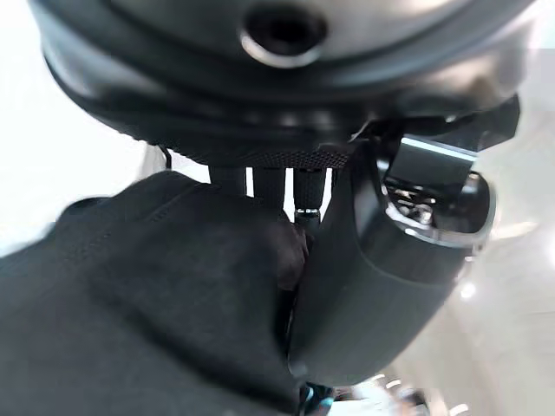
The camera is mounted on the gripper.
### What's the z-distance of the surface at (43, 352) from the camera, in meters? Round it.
roughly 0.08 meters

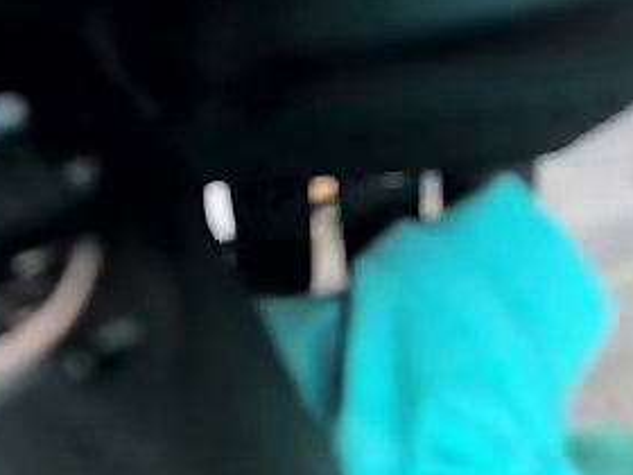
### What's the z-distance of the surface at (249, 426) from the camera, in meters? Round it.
roughly 0.07 meters

